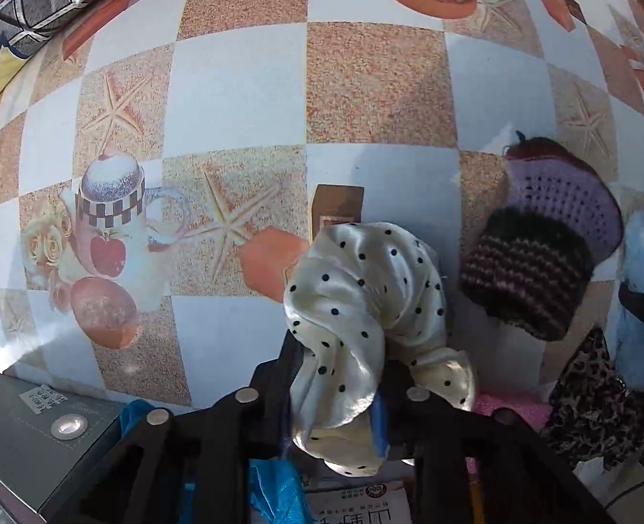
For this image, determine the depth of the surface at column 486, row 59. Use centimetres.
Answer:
Maybe 10.4 cm.
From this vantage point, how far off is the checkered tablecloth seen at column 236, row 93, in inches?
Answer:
Looks like 4.3 in.
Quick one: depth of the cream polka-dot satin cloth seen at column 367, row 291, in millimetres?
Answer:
Maybe 96 mm.
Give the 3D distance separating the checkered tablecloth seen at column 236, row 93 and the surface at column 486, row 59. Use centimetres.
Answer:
Approximately 12.1 cm.
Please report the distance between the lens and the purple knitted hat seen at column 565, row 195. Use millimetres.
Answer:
I'd say 77 mm.
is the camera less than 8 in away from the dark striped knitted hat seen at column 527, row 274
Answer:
Yes.
